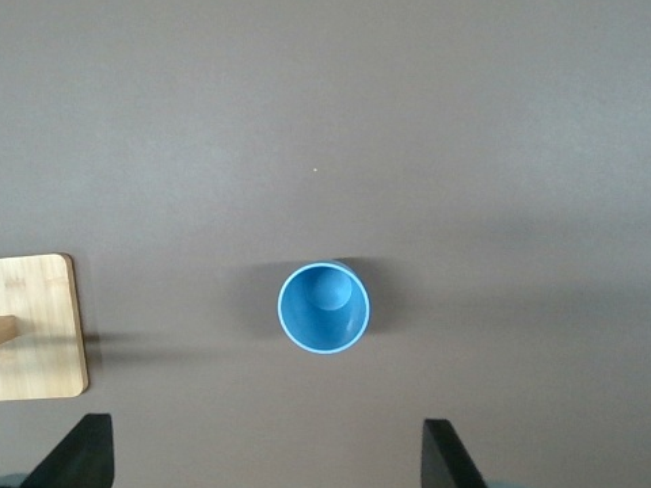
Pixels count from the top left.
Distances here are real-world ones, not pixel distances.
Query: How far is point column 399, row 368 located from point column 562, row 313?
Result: Just about 17.6 cm.
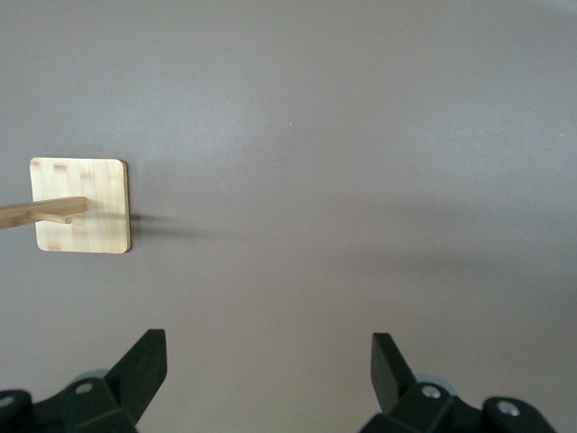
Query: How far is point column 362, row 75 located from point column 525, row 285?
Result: Just about 44.9 cm.
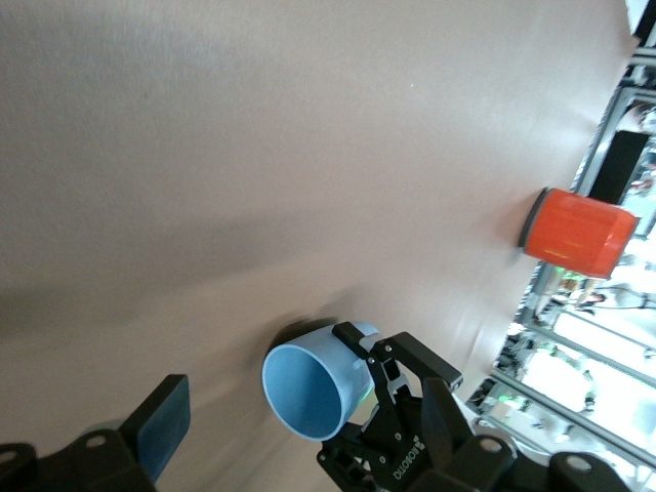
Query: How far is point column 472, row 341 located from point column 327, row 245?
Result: Just about 81.6 cm.
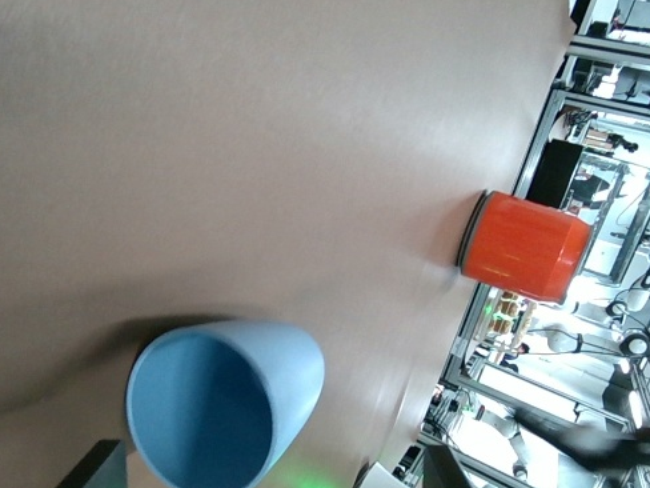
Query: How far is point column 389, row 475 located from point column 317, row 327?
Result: Just about 61.8 cm.
